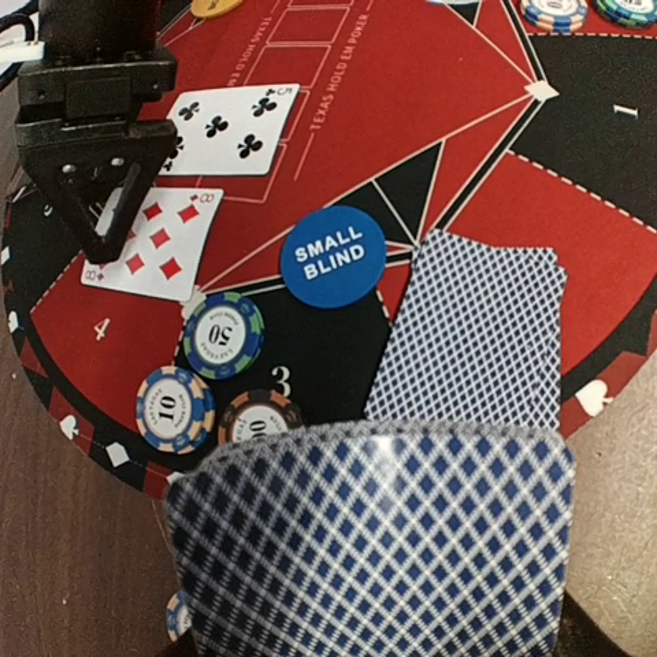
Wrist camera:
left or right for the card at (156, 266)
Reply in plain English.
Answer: In this image, the card at (156, 266) sits on the gripper's left.
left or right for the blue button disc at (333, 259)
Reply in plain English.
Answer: In this image, the blue button disc at (333, 259) sits on the gripper's left.
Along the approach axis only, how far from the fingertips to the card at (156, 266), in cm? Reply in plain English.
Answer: Moving straight along its axis, the tool tip reaches the level of the card at (156, 266) after 15.1 cm.
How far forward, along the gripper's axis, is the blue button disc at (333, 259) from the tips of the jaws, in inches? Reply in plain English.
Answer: Only counting the approach direction, the blue button disc at (333, 259) is forward of the fingertip plane by 5.2 in.
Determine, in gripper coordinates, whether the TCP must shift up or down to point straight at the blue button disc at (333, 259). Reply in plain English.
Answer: To aim directly at the blue button disc at (333, 259), the end effector must shift, in its own frame, up.
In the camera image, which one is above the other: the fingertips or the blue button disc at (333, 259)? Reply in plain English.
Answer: In the camera image, the blue button disc at (333, 259) is above the fingertips.
